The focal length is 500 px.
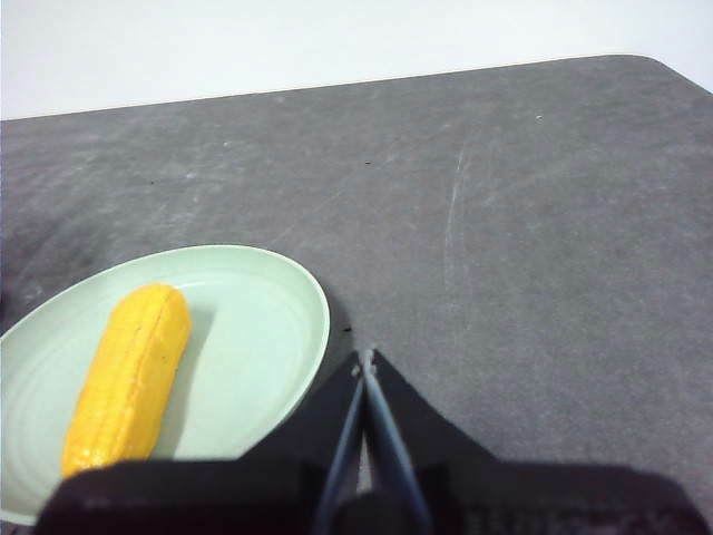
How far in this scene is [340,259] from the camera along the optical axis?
0.374 meters

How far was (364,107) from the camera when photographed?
64.9 cm

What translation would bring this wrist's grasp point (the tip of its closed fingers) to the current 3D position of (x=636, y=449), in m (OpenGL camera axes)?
(0.120, -0.056, -0.090)

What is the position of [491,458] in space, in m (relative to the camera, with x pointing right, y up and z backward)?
(0.022, -0.033, -0.086)

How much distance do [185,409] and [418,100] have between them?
50.6 centimetres

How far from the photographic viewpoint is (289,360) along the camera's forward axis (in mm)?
287

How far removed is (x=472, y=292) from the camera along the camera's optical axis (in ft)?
1.065

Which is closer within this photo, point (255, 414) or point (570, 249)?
point (255, 414)

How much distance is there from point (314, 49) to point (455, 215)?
17.20 inches

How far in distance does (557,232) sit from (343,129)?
31.1cm

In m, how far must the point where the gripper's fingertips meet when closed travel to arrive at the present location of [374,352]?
0.142

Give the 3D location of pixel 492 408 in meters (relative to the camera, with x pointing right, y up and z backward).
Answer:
(0.063, -0.071, -0.251)

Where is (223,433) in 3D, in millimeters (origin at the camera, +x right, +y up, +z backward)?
(-71, -84, -254)

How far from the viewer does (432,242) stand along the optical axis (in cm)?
37.8

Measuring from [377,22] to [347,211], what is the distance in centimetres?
39.0

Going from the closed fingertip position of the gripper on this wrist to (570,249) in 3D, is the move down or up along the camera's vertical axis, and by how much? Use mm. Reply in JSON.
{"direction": "up", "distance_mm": 38}

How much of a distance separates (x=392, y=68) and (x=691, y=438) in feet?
2.072

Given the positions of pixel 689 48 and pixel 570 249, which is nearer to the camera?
pixel 570 249

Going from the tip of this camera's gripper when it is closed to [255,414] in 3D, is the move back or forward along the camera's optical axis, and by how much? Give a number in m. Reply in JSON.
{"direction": "forward", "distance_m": 0.127}

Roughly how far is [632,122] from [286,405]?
0.456 m

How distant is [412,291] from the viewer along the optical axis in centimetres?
33.3

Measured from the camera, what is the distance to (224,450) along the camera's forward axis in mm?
245

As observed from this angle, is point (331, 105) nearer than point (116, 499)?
No

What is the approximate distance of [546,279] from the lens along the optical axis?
1.070ft

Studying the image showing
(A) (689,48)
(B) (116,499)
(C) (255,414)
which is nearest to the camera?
(B) (116,499)

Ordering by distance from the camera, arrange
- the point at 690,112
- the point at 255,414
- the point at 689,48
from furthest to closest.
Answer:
the point at 689,48 → the point at 690,112 → the point at 255,414

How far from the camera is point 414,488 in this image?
0.075 meters
